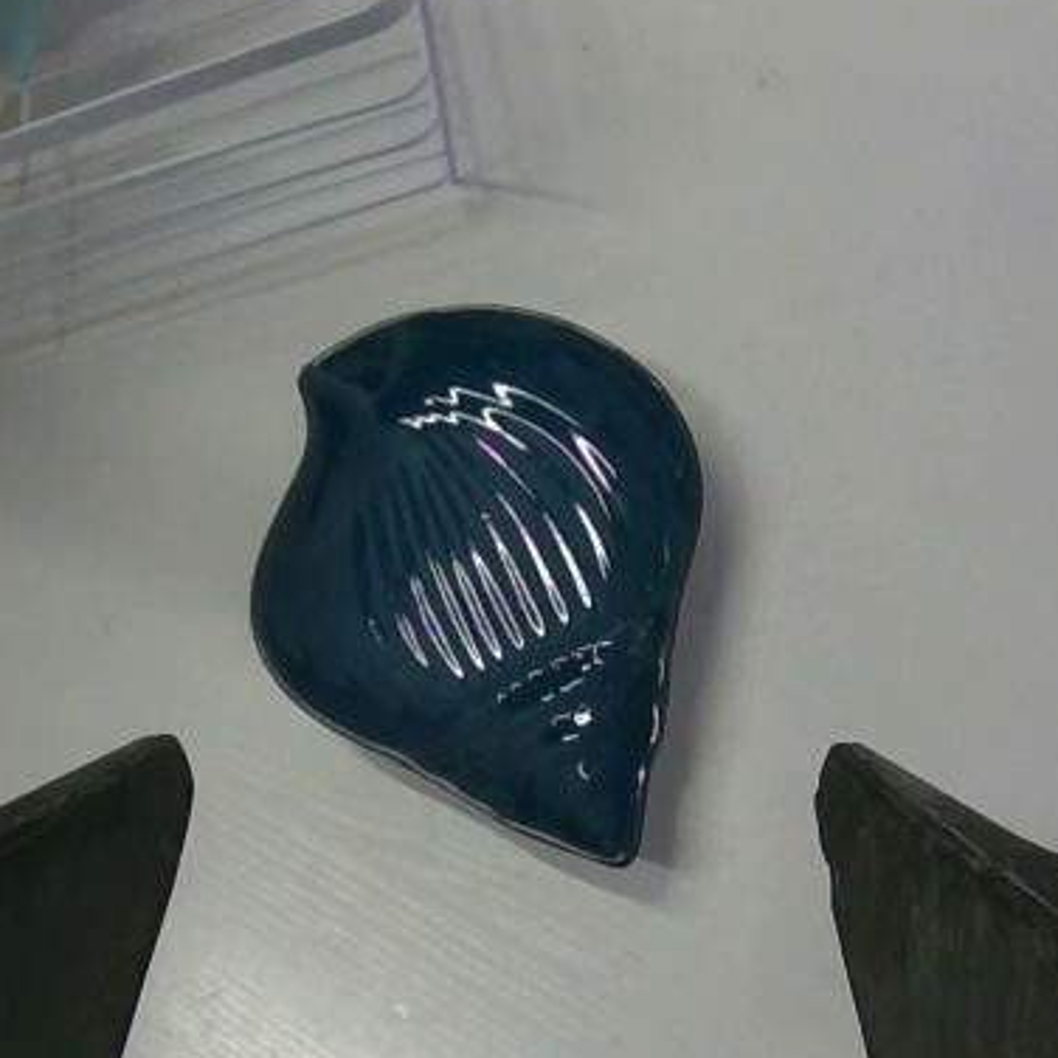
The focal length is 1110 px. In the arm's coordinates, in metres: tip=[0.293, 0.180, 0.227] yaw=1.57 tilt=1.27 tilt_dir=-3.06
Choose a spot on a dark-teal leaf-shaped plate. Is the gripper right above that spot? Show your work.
Dark-teal leaf-shaped plate: pixel (474, 609)
Spot straight below the gripper: (703, 940)
Error right in the picture ≈ -0.065 m
Error up in the picture ≈ 0.104 m
Picture right, in the arm's axes = (cos(yaw), sin(yaw)) = (cos(1.57), sin(1.57)) = (0.001, 1.000)
Picture up, in the arm's axes = (-sin(yaw), cos(yaw)) = (-1.000, 0.001)
Move = error right × picture right + error up × picture up = -0.065 × (0.001, 1.000) + 0.104 × (-1.000, 0.001) = (-0.104, -0.065) m
Goal = tip + move = (0.293, 0.180) + (-0.104, -0.065) = (0.189, 0.115) m
Length of the move = √((-0.104)² + (-0.065)²) = 0.123 m
Lined up (within 0.02 m)? 0.123 ≥ 0.02, so no
